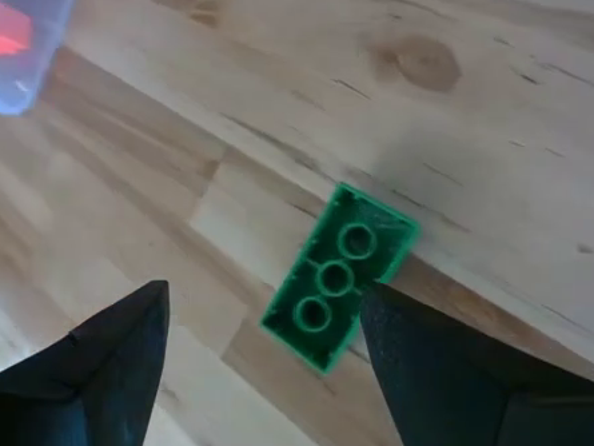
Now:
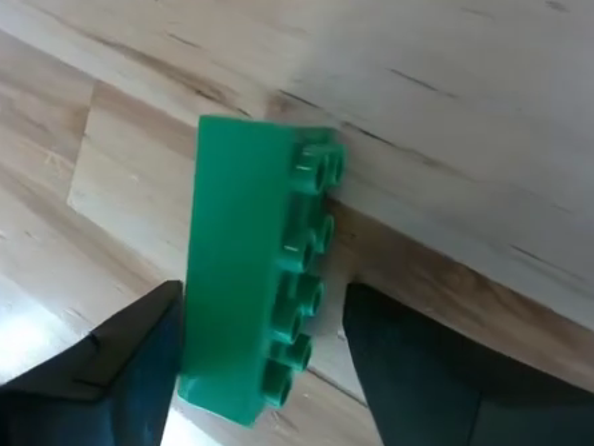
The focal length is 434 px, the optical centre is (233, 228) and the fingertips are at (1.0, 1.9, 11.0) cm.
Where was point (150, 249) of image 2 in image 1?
[249, 262]
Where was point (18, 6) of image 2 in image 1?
[177, 93]
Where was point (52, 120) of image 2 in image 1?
[188, 166]
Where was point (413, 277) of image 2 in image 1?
[428, 287]
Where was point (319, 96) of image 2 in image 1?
[378, 172]
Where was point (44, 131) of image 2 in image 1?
[180, 173]
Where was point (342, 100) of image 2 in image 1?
[392, 177]
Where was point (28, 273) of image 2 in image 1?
[143, 273]
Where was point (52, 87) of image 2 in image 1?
[193, 145]
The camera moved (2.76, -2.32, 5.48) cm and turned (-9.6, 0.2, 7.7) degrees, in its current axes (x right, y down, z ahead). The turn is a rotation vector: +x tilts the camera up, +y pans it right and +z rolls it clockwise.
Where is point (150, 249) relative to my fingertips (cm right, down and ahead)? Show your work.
In image 1: (249, 262)
Lens distortion: small
Without the rotation = (249, 262) rotated by (9.6, -0.2, -7.7) degrees = (247, 187)
Disparity in x = 247 − 150 = 97 px
Pixels from centre = 247 − 233 = 14 px
Depth = (focal length × move right − pixels from centre × move ahead) / disparity = (434 × 2.76 − 14 × 5.48) / 97 = (1197.84 − 76.72) / 97 = 1121.12 / 97 = 11.6 cm
Right of the camera = (x − centre x) × depth / focal length = (150 − 233) × 11.6 / 434 = -2.2 cm
Down from the camera = (y − centre y) × depth / focal length = (249 − 228) × 11.6 / 434 = 0.6 cm
Offset = (right, down, depth) − fingertips = (-2.2, 0.6, 11.6) − (1.0, 1.9, 11.0) = (-3.2, -1.3, 0.6) cm
Would closing now pinch that exact spot? maybe
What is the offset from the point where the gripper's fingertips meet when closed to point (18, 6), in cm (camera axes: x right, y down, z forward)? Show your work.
In image 1: (177, 93)
Lens distortion: small
Without the rotation = (177, 93) rotated by (9.6, -0.2, -7.7) degrees = (148, 18)
Disparity in x = 148 − 18 = 130 px
Pixels from centre = 148 − 233 = -85 px
Depth = (focal length × move right − pixels from centre × move ahead) / disparity = (434 × 2.76 − (-85) × 5.48) / 130 = (1197.84 − (-465.8)) / 130 = 1663.64 / 130 = 12.8 cm
Right of the camera = (x − centre x) × depth / focal length = (18 − 233) × 12.8 / 434 = -6.3 cm
Down from the camera = (y − centre y) × depth / focal length = (6 − 228) × 12.8 / 434 = -6.5 cm
Offset = (right, down, depth) − fingertips = (-6.3, -6.5, 12.8) − (1.0, 1.9, 11.0) = (-7.3, -8.4, 1.8) cm
Would closing now pinch that exact spot? no
